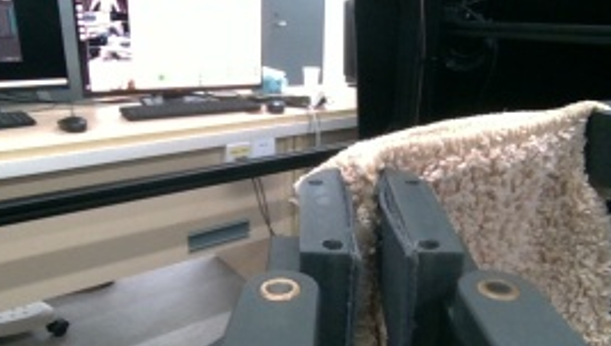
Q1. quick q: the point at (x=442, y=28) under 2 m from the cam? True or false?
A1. true

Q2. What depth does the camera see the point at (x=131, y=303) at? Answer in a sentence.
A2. The depth is 1.84 m.

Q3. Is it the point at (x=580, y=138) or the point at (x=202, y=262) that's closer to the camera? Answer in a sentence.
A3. The point at (x=580, y=138) is nearer the lens.

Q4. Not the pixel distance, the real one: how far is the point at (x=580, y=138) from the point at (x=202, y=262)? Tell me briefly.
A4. About 2.10 m apart.

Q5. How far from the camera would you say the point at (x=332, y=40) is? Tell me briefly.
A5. 5.24 m.

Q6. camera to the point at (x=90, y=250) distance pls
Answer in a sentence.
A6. It's 1.34 m away.

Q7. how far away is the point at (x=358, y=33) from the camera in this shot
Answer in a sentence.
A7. Its depth is about 1.30 m.

